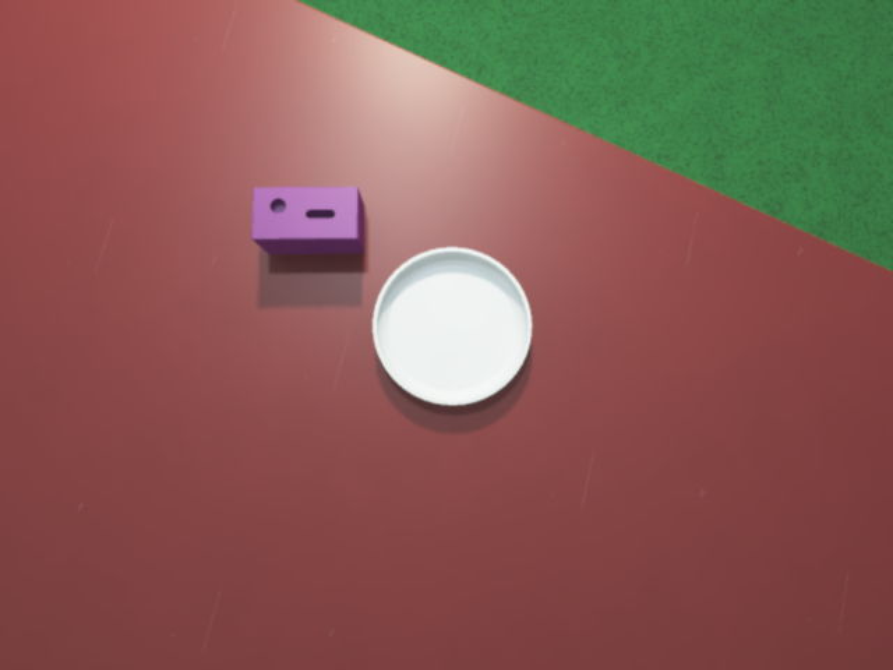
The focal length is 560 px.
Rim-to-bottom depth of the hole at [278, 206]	0.007 meters
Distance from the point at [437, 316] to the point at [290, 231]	0.110 meters
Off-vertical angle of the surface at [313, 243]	2°
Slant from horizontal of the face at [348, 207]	0°
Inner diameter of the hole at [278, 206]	0.010 meters
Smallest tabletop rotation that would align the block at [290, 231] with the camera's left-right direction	1°
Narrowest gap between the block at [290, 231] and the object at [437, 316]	0.028 meters
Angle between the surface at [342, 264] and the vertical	90°
